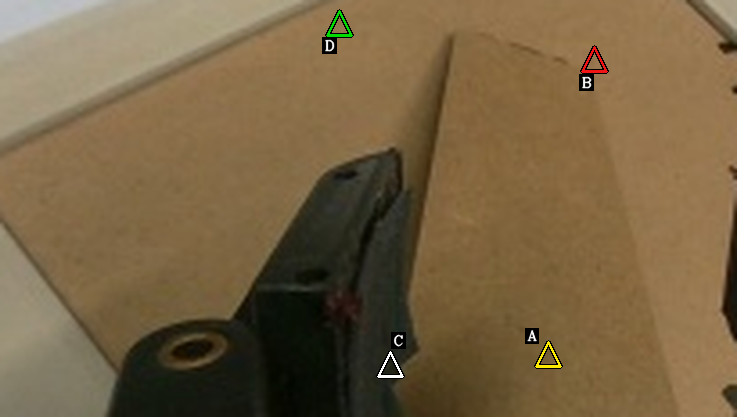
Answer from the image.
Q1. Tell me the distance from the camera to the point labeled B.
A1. 22.5 cm.

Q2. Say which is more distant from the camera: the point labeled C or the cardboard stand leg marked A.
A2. The cardboard stand leg marked A.

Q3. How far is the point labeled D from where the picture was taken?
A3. 21.4 cm.

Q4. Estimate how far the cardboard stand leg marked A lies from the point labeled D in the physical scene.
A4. 11.2 cm.

